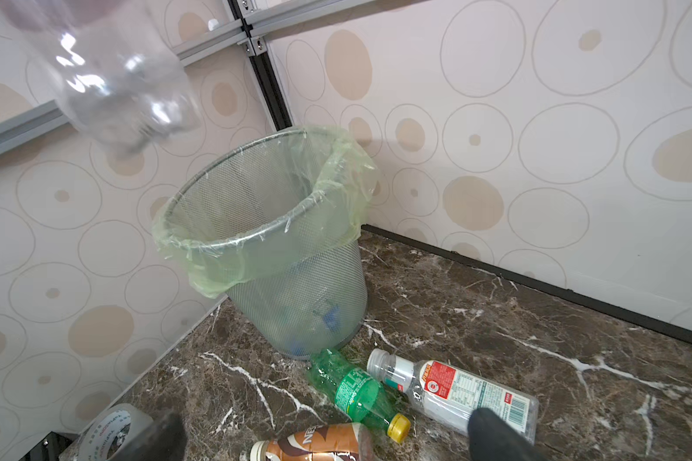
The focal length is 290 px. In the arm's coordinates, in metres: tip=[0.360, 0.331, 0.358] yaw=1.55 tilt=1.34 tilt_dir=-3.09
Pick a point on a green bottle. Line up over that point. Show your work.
Green bottle: at (354, 393)
Where the gripper would land: below the picture
Offset right in the picture: about -0.040 m
Offset up in the picture: about 0.149 m
Picture right, in the arm's axes = (cos(yaw), sin(yaw)) = (cos(1.55), sin(1.55)) = (0.021, 1.000)
Picture up, in the arm's axes = (-sin(yaw), cos(yaw)) = (-1.000, 0.021)
Move = offset right * picture right + offset up * picture up = -0.040 * (0.021, 1.000) + 0.149 * (-1.000, 0.021) = (-0.150, -0.037) m
Goal = tip + move = (0.360, 0.331) + (-0.150, -0.037) = (0.210, 0.294) m
Distance to move = sqrt((-0.150)^2 + (-0.037)^2) = 0.154 m
Already lined up (within 0.02 m)? 0.154 >= 0.02, so no
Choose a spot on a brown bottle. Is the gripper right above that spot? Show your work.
Brown bottle: at (316, 456)
Where the gripper would land: below the picture
Offset right in the picture: about -0.093 m
Offset up in the picture: about 0.084 m
Picture right, in the arm's axes = (cos(yaw), sin(yaw)) = (cos(1.55), sin(1.55)) = (0.021, 1.000)
Picture up, in the arm's axes = (-sin(yaw), cos(yaw)) = (-1.000, 0.021)
Move = offset right * picture right + offset up * picture up = -0.093 * (0.021, 1.000) + 0.084 * (-1.000, 0.021) = (-0.086, -0.091) m
Goal = tip + move = (0.360, 0.331) + (-0.086, -0.091) = (0.274, 0.240) m
Distance to move = sqrt((-0.086)^2 + (-0.091)^2) = 0.125 m
Lined up (within 0.02 m)? 0.125 >= 0.02, so no
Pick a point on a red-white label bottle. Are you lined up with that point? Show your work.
Red-white label bottle: at (460, 398)
Where the gripper would land: below the picture
Offset right in the picture: about 0.086 m
Offset up in the picture: about 0.128 m
Picture right, in the arm's axes = (cos(yaw), sin(yaw)) = (cos(1.55), sin(1.55)) = (0.021, 1.000)
Picture up, in the arm's axes = (-sin(yaw), cos(yaw)) = (-1.000, 0.021)
Move = offset right * picture right + offset up * picture up = 0.086 * (0.021, 1.000) + 0.128 * (-1.000, 0.021) = (-0.126, 0.089) m
Goal = tip + move = (0.360, 0.331) + (-0.126, 0.089) = (0.234, 0.420) m
Distance to move = sqrt((-0.126)^2 + 0.089^2) = 0.154 m
Lined up (within 0.02 m)? 0.154 >= 0.02, so no
